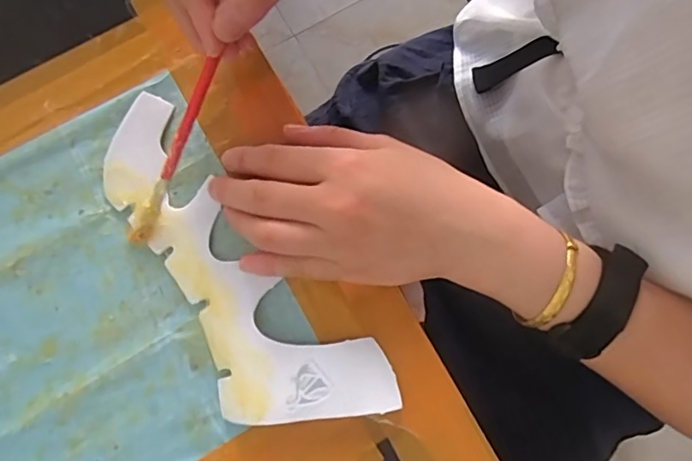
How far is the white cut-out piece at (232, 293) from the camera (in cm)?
29.6
